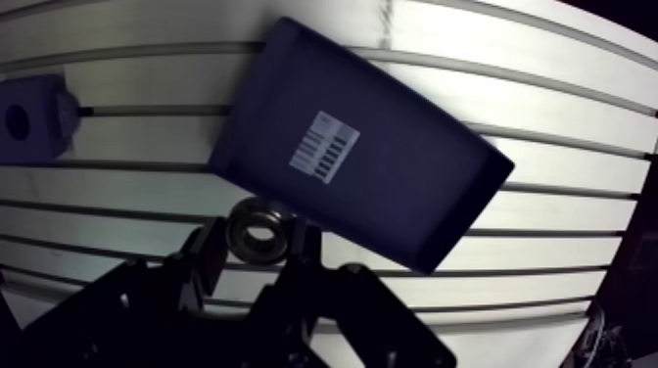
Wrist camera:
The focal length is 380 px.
(1) Of point column 581, row 320 and point column 511, row 72, which lies nearer to the camera?
Solution: Point column 511, row 72.
(2) What's the z-distance of point column 58, row 203 from the camera? Roughly is fine. Say it as you would aloud.
Solution: Thirty-one centimetres.
(3) Is point column 361, row 173 less than 16 centimetres from the camera? Return a boolean.
Solution: False
(4) Need the farther of point column 344, row 56 and point column 494, row 257 from the camera.
Solution: Point column 494, row 257.
(5) Point column 344, row 56 and point column 494, row 257: distance? Roughly is fine. Say it as you would aloud.
Solution: Twenty-five centimetres.
(6) Point column 76, row 148 is how far from the camera? Roughly is fine. Say it as you would aloud.
Solution: Twenty-nine centimetres.
(7) Give me the direct distance from point column 76, row 148 to point column 58, row 203. Roughly is fine. Say it as you would aloud.
Solution: Seven centimetres.
